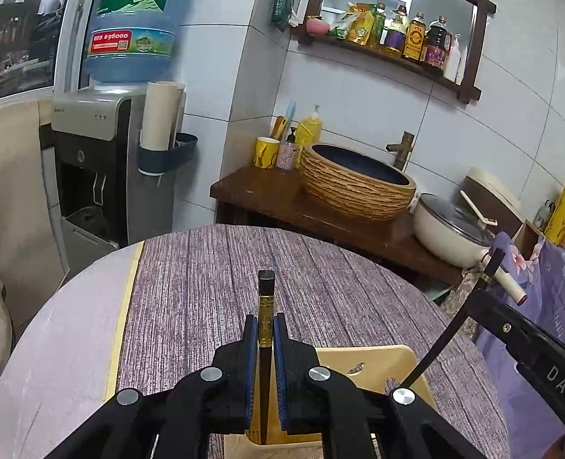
Depth ordering question: the point at (48, 378) in front of the point at (122, 283) relative to the camera? Answer yes or no. yes
Which is closer to the camera if you compare the point at (343, 150) and the point at (170, 42)? the point at (170, 42)
what is distance of the point at (252, 256) to the camera 508 millimetres
